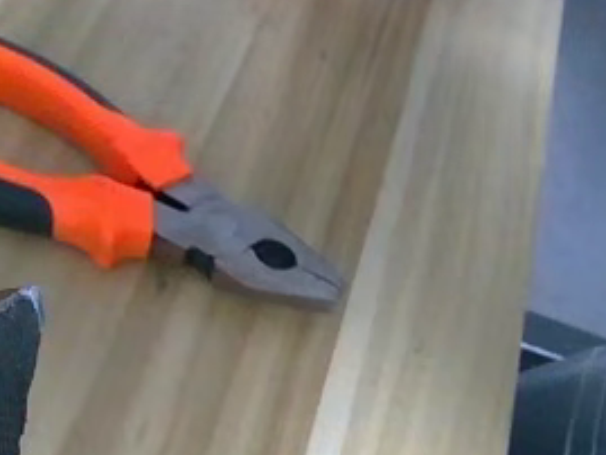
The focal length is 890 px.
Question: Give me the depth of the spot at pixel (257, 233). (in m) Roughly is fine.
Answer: 0.25 m

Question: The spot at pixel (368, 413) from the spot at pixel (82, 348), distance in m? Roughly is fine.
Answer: 0.08 m

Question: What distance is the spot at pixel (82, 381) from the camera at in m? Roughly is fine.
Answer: 0.23 m

